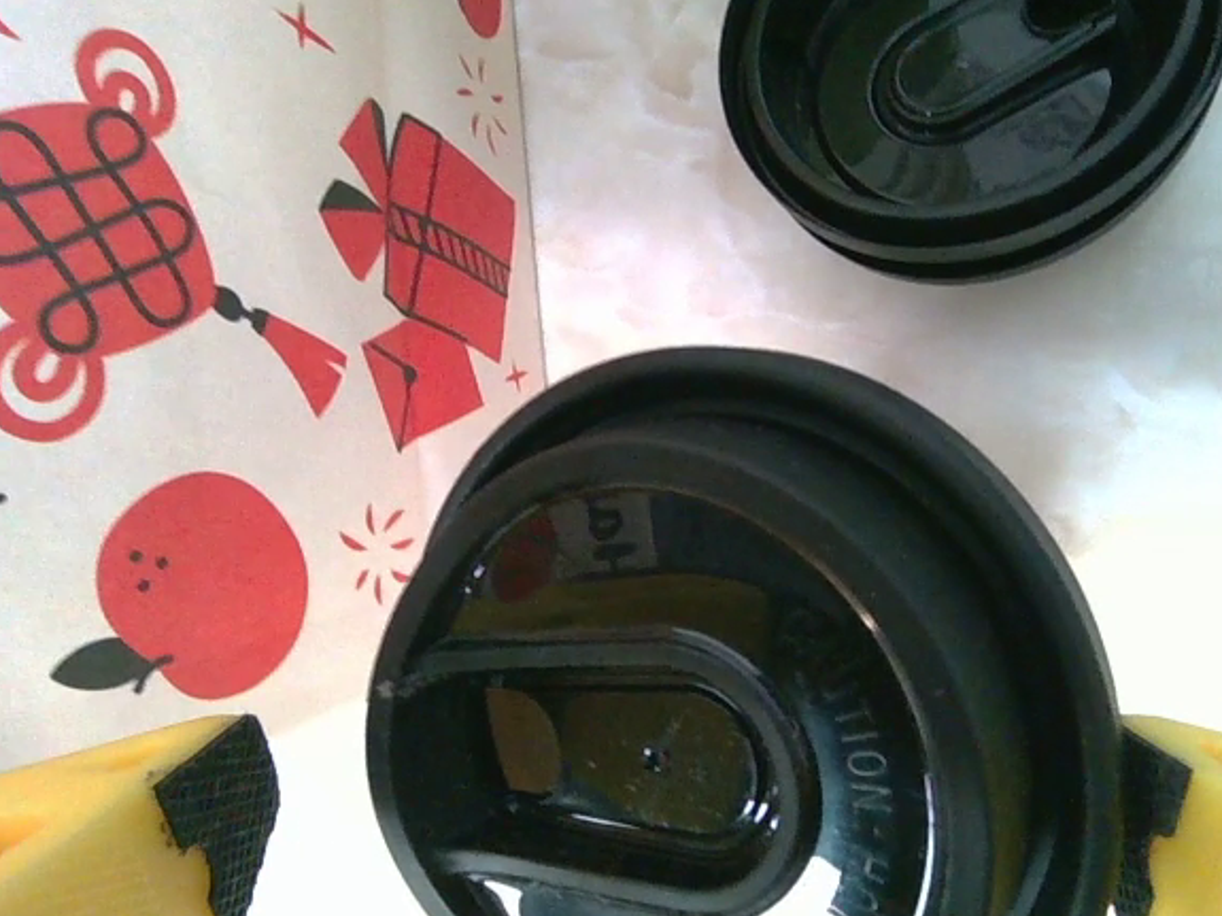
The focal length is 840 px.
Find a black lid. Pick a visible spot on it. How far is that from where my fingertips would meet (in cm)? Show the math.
Where the fingertips would meet: at (679, 758), depth: about 9.3 cm
Black lid: at (955, 98), depth: about 16.5 cm
Forward = object depth - fingertip depth = 16.5 - 9.3 = 7.2 cm
Right of the fingertips: about 5.5 cm
Down from the fingertips: about -10.4 cm
Distance = sqrt(forward^2 + right^2 + down^2) = sqrt(7.2^2 + 5.5^2 + (-10.4)^2) = 13.8 cm
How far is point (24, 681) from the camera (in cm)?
11.4
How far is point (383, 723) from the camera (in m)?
0.105
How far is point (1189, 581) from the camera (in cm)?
17.0
